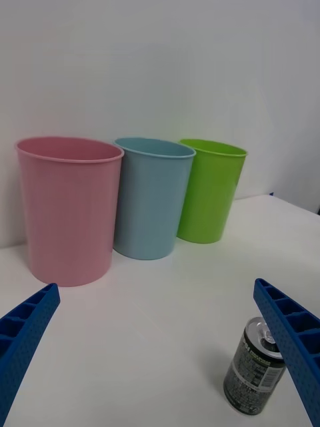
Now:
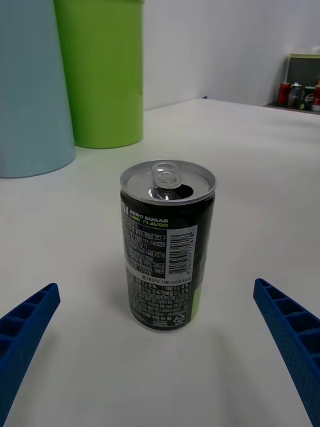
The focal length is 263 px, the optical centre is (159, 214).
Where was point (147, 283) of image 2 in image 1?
[246, 386]
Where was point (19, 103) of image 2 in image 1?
[156, 216]
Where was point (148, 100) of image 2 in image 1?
hidden
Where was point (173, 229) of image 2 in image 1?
[271, 367]
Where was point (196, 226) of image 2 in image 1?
[282, 368]
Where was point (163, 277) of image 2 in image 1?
[257, 386]
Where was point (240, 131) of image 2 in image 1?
[301, 244]
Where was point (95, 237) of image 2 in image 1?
[196, 328]
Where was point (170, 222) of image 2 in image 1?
[271, 363]
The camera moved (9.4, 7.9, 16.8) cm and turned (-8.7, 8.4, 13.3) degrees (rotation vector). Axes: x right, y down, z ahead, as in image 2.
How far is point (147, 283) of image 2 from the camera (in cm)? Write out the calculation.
Same point in image 1: (246, 386)
Lens distortion: small
Corrected for the turn = (246, 386) rotated by (8.7, -8.4, -13.3) degrees = (229, 311)
Shift in x = 229 - 147 = 82 px
Pixels from centre = 229 - 159 = 70 px
Depth = (focal length * move right - pixels from centre * move ahead) / shift = (263 * 9.4 - 70 * 16.8) / 82 = (2472.2 - 1176) / 82 = 1296.2 / 82 = 15.8 cm
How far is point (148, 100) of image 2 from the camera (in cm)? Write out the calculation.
Same point in image 1: hidden, so can't triangulate
Depth ≈ 73.6 cm
